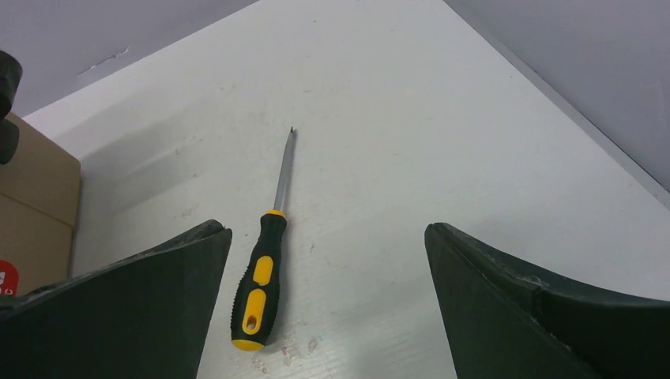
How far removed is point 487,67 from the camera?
31.1 cm

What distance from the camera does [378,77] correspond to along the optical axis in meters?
0.34

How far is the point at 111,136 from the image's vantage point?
1.420 ft

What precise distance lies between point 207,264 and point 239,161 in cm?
22.2

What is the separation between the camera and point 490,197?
24.4cm

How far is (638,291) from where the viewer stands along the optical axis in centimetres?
18.9

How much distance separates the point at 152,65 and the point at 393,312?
0.49 m

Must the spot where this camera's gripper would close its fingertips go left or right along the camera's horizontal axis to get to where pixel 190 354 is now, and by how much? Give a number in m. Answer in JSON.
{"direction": "left", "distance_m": 0.044}

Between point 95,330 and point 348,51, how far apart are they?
1.206 feet

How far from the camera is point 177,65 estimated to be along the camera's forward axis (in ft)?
1.57

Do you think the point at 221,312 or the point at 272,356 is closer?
the point at 272,356

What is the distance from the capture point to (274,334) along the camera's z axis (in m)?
0.24

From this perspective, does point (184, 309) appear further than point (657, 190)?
No

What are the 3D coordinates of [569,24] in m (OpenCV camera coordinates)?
(0.189, -0.131, 0.270)

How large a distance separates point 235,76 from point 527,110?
0.32 meters

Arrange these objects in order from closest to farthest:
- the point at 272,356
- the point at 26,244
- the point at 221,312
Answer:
the point at 272,356
the point at 221,312
the point at 26,244

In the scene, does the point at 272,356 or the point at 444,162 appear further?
the point at 444,162

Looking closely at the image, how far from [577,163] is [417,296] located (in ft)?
0.48

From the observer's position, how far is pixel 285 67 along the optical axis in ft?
1.31

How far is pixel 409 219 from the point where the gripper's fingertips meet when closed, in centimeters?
12.0

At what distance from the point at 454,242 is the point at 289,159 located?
222 millimetres

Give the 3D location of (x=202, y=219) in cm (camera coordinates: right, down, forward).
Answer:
(-11.8, 2.8, 31.2)

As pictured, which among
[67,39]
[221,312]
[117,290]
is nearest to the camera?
[117,290]

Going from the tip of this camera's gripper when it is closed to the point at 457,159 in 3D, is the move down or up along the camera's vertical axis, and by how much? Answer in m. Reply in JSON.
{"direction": "up", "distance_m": 0.042}

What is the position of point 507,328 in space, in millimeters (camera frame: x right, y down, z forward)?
(43, 34, 83)

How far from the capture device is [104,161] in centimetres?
40.8

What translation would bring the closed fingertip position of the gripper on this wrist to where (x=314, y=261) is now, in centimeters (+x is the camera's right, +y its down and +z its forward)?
(-1.1, 3.6, 10.8)
